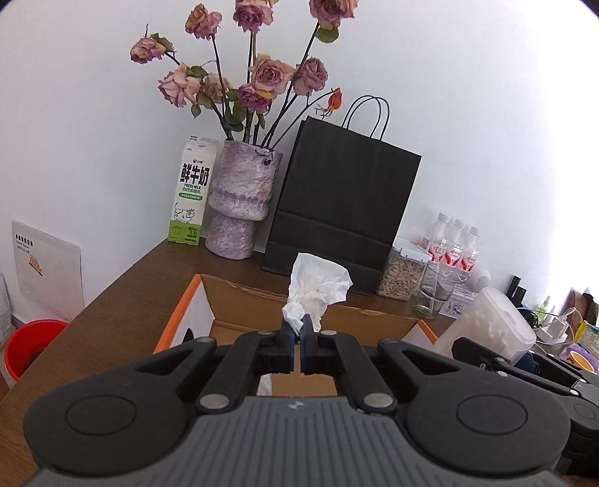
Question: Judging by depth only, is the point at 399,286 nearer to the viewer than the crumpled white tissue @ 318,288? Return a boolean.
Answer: False

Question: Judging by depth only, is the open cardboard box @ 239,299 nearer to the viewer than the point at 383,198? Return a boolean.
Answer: True

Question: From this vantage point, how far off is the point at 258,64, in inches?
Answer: About 14.6 in.

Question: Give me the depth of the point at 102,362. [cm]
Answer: Roughly 22.8 cm from the viewpoint.

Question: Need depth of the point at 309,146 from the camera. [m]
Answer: About 0.519 m.

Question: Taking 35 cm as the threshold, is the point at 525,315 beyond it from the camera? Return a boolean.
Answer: True

